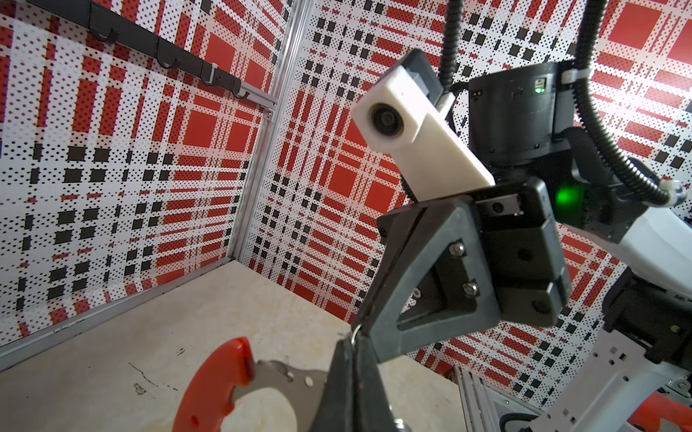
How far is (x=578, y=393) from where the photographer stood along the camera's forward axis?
32.8 cm

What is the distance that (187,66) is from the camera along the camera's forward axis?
420 millimetres

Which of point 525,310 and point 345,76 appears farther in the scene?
point 345,76

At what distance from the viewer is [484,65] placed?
0.569 metres

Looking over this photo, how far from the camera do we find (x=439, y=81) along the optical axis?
143mm

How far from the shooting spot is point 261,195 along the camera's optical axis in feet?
2.574

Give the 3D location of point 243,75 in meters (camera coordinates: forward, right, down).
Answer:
(0.583, -0.238, -0.308)

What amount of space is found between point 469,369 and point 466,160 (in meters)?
0.752

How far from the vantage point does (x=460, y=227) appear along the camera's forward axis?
126mm

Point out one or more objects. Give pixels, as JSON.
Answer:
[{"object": "keyring", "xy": [354, 334]}]

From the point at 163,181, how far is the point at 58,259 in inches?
7.55

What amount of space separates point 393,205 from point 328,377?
0.624 meters

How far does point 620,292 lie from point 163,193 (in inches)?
31.41

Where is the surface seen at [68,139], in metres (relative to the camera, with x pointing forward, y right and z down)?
(0.366, -0.396, -0.103)

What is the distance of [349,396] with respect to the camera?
0.223ft

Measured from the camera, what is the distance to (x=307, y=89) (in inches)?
27.25

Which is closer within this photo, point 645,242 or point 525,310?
point 525,310

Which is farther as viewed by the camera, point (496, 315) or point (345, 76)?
point (345, 76)
